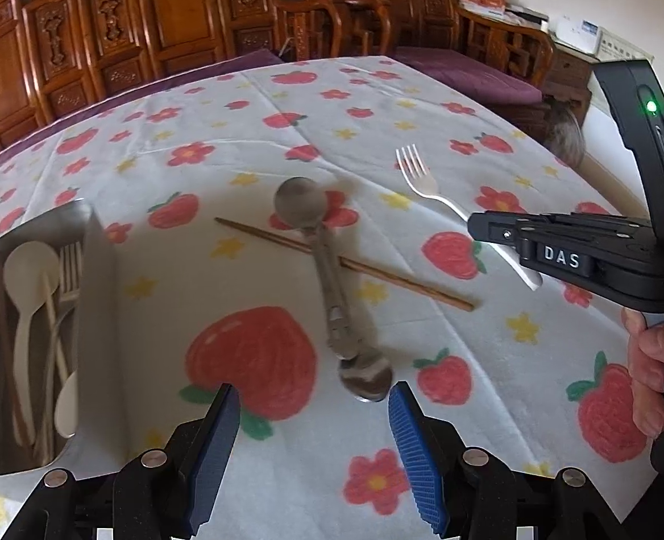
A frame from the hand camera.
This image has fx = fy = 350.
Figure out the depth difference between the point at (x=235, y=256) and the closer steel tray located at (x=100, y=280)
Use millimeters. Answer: Approximately 56 mm
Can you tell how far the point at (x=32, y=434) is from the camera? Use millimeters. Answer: Approximately 138 mm
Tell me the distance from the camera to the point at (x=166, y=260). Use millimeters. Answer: Approximately 248 mm
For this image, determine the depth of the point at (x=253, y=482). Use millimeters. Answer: Approximately 148 mm
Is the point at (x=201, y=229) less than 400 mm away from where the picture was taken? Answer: Yes
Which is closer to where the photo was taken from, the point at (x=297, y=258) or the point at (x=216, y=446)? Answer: The point at (x=216, y=446)
